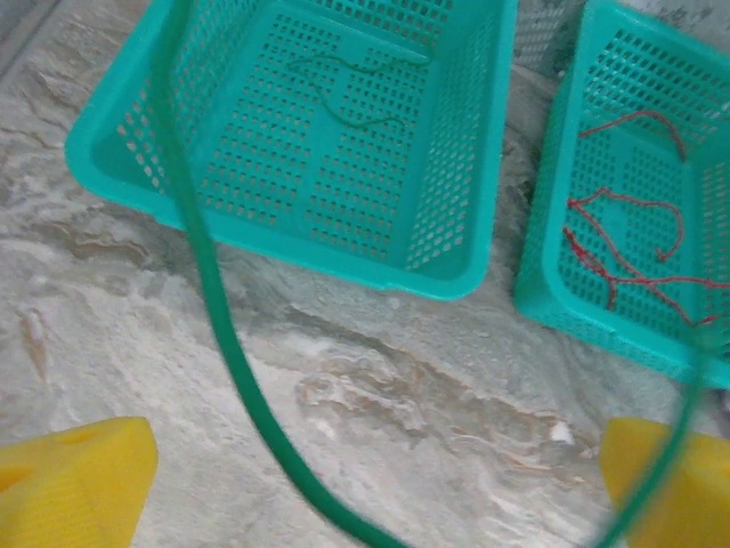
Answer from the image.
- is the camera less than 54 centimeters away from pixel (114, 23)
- yes
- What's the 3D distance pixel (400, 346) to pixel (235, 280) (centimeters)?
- 14.3 centimeters
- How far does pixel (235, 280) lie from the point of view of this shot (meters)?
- 0.354 meters
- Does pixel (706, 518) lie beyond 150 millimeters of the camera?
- no
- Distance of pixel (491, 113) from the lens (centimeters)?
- 34.1 centimeters
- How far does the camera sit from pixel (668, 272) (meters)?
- 0.467 meters
